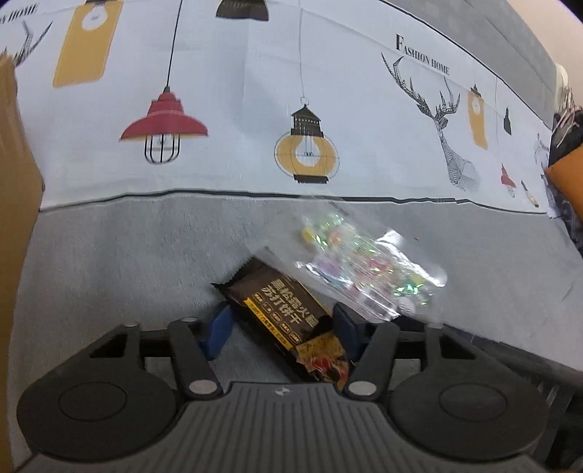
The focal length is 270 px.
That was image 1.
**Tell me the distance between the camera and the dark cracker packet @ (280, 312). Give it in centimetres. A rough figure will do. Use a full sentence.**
In camera coordinates, the dark cracker packet @ (280, 312) has a depth of 14 centimetres.

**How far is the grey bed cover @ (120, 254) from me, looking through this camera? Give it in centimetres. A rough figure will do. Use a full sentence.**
The camera is separated from the grey bed cover @ (120, 254) by 15 centimetres.

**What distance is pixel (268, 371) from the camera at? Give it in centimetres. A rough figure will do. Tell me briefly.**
The image puts pixel (268, 371) at a depth of 14 centimetres.

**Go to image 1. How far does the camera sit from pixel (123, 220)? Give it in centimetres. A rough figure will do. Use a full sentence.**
Judging by eye, pixel (123, 220) is 17 centimetres from the camera.

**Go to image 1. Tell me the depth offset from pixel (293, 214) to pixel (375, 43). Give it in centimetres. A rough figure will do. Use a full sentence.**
With pixel (293, 214) set to zero depth, pixel (375, 43) sits at 6 centimetres.

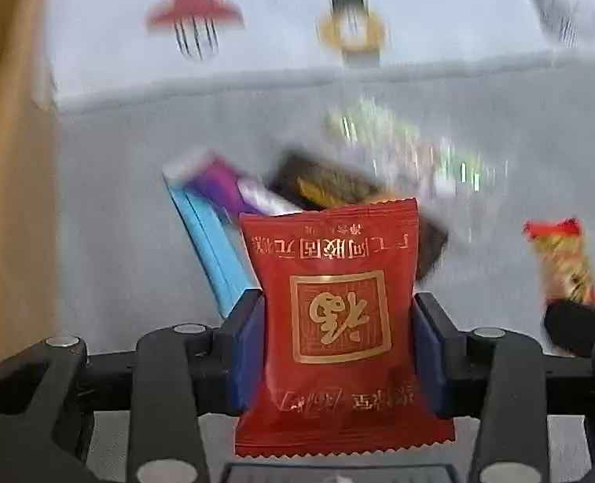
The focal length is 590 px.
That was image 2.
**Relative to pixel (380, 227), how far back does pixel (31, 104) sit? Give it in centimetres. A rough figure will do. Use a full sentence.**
The depth gap between pixel (380, 227) and the farther pixel (31, 104) is 10 centimetres.

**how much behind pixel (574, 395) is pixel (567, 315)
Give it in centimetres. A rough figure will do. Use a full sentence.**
The depth of pixel (567, 315) exceeds that of pixel (574, 395) by 11 centimetres.

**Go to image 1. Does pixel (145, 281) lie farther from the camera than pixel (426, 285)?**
No

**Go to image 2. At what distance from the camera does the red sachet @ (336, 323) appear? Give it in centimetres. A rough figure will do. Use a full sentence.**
The z-distance from the camera to the red sachet @ (336, 323) is 15 centimetres.

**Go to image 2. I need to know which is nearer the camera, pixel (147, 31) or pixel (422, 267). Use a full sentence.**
Between pixel (147, 31) and pixel (422, 267), the lens is nearest to pixel (422, 267).

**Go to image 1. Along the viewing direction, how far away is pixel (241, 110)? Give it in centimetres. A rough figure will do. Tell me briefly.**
Measured from the camera, pixel (241, 110) is 23 centimetres away.

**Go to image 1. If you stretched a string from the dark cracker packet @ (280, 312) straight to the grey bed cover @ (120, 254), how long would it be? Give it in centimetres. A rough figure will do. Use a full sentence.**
The distance separating the dark cracker packet @ (280, 312) and the grey bed cover @ (120, 254) is roughly 11 centimetres.

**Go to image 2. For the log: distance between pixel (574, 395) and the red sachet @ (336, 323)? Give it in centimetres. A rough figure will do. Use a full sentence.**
The distance of pixel (574, 395) from the red sachet @ (336, 323) is about 7 centimetres.

